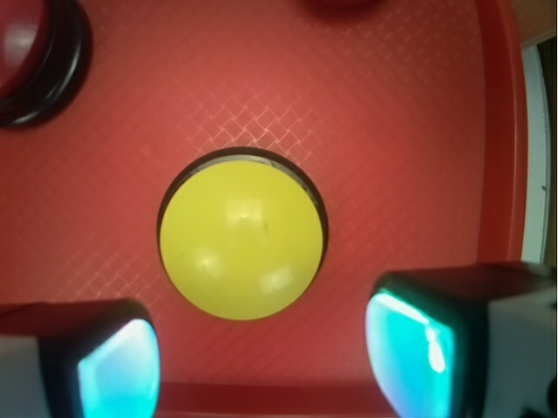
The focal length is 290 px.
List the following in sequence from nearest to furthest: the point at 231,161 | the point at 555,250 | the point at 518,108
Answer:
the point at 231,161 < the point at 518,108 < the point at 555,250

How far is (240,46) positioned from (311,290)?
14.1 centimetres

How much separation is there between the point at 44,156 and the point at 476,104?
0.820 ft

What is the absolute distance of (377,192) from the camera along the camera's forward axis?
0.528ft

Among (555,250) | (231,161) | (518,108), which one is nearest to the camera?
(231,161)

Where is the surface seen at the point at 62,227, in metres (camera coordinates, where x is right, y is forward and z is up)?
(-0.114, 0.156, -0.008)

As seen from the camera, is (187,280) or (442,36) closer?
(187,280)

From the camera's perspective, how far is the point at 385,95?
0.157m

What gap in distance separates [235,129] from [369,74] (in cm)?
8.0

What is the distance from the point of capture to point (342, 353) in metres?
0.168

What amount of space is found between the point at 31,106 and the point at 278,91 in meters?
0.128

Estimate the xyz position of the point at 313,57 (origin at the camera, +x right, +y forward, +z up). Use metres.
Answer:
(0.027, 0.154, 0.085)

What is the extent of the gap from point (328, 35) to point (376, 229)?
0.366 ft

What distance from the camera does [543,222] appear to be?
0.174 m

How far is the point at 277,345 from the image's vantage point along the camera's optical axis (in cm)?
16.6

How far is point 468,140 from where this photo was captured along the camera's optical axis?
0.528 ft

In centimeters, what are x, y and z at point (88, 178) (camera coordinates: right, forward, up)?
(-9.7, 15.5, 1.9)

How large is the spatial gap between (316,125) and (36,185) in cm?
16.1

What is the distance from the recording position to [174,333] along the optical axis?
0.536 ft

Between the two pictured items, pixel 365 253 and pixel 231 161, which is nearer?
pixel 231 161

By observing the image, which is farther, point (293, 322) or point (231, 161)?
point (293, 322)

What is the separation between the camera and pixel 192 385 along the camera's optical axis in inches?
6.53

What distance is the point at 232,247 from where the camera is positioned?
0.123 metres
